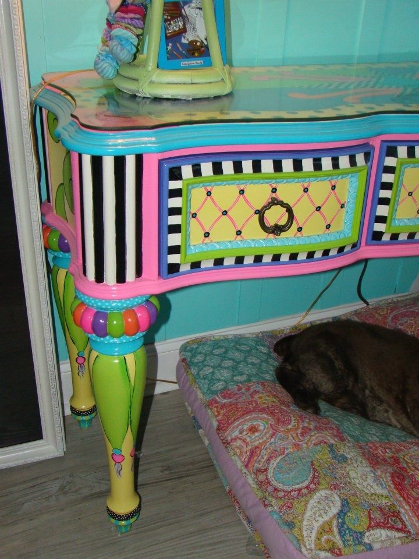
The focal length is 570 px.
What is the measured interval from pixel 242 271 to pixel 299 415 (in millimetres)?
431

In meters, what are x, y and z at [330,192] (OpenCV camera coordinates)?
(0.19, -0.14, 0.92)

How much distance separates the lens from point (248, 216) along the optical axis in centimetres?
89

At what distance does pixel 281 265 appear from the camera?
0.95 m

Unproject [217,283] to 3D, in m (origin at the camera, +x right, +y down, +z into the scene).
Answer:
(0.02, 0.01, 1.52)

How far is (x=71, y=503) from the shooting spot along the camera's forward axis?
120 centimetres

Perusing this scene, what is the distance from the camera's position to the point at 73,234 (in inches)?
39.4

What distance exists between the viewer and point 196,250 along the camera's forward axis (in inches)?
34.9

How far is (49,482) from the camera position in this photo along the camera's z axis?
125cm

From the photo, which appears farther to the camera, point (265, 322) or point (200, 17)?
point (265, 322)

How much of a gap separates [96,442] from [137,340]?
53cm

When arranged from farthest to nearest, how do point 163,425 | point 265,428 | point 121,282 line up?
point 163,425
point 265,428
point 121,282

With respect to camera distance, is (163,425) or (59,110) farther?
(163,425)

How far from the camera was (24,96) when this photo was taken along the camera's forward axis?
1027mm

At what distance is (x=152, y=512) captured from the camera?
119 centimetres

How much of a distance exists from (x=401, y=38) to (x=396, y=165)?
67cm

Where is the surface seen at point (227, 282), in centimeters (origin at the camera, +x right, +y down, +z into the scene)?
(5, 1, 153)

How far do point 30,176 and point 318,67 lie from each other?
66 centimetres

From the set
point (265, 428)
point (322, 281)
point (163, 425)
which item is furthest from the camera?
point (322, 281)

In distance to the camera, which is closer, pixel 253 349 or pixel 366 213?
pixel 366 213

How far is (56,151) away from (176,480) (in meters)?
0.74

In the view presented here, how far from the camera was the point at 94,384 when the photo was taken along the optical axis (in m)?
0.96

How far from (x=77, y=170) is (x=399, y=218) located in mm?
555
